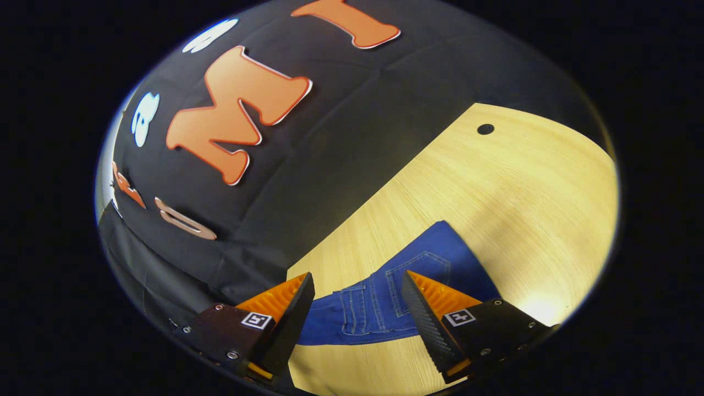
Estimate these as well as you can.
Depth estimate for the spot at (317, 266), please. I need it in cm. about 57 cm
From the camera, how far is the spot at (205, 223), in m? about 0.42 m
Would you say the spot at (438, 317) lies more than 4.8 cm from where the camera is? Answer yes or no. yes
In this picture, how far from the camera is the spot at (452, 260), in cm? about 23 cm
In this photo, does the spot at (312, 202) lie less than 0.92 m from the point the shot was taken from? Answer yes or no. yes
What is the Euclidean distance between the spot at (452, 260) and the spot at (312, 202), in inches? about 16 in
